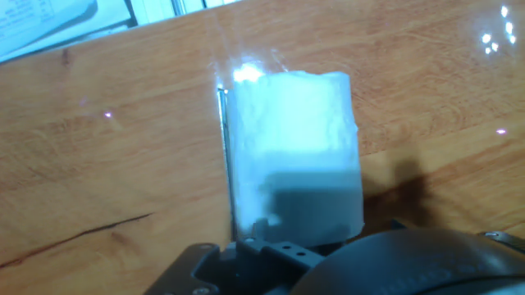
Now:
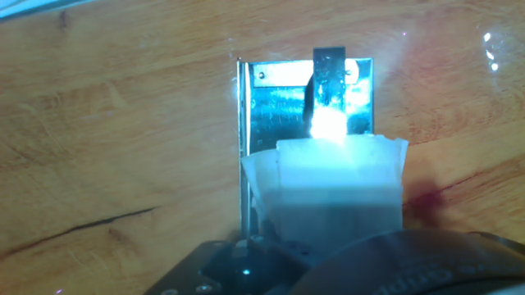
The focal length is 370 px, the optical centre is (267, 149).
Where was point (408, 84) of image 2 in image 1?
[361, 104]
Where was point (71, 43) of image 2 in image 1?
[74, 77]
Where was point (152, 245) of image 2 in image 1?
[150, 245]
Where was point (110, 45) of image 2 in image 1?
[107, 78]
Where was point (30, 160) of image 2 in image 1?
[44, 177]
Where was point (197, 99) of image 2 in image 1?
[182, 121]
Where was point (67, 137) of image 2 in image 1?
[74, 157]
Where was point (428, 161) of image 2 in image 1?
[379, 168]
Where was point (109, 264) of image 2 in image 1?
[114, 262]
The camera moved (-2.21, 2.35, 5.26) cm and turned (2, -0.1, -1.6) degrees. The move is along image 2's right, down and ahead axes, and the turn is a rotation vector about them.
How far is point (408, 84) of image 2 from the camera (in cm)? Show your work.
Match in image 1: (361, 104)
Lens distortion: small
With the camera's turn undone = (361, 104) rotated by (-2, 0.1, 1.6) degrees = (362, 120)
Shift in x = 362 − 408 = -46 px
Pixels from centre = 362 − 267 = 95 px
Depth = (focal length × move right − pixels from centre × move ahead) ÷ shift = (370 × (-2.21) − 95 × 5.26) ÷ (-46) = (-817.7 − 499.7) ÷ (-46) = -1317.4 ÷ (-46) = 28.6 cm
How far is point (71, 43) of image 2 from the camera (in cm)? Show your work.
Match in image 1: (74, 77)
Lens distortion: small
With the camera's turn undone = (74, 77) rotated by (-2, 0.1, 1.6) degrees = (78, 85)
Shift in y = 85 − 43 = 42 px
Pixels from centre = 85 − 149 = -64 px
Depth = (focal length × move down − pixels from centre × move ahead) ÷ shift = (370 × 2.35 − (-64) × 5.26) ÷ 42 = (869.5 − (-336.64)) ÷ 42 = 1206.14 ÷ 42 = 28.7 cm
